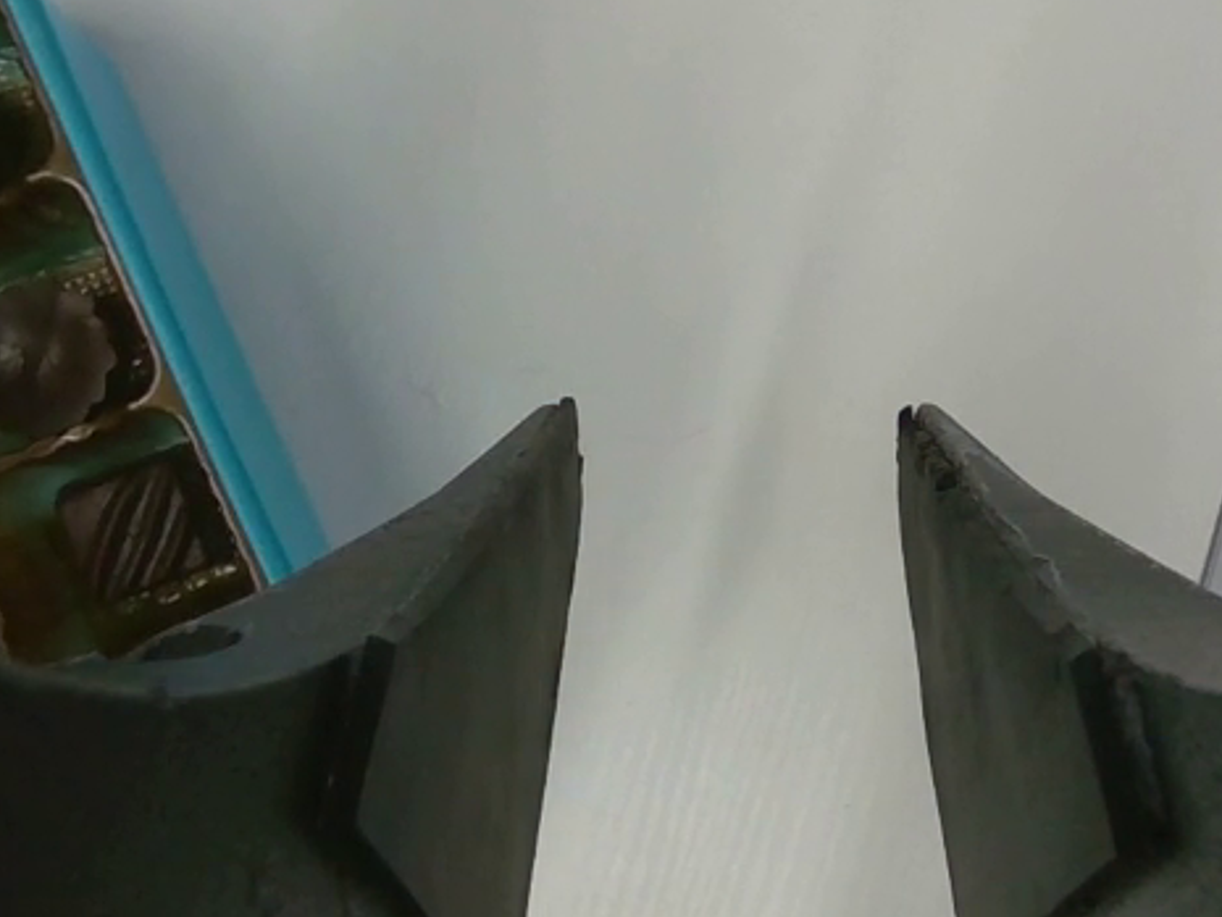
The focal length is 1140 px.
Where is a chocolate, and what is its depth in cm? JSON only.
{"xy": [38, 340], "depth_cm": 20.8}
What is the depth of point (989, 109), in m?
0.301
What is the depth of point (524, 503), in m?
0.109
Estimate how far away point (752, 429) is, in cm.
27.7
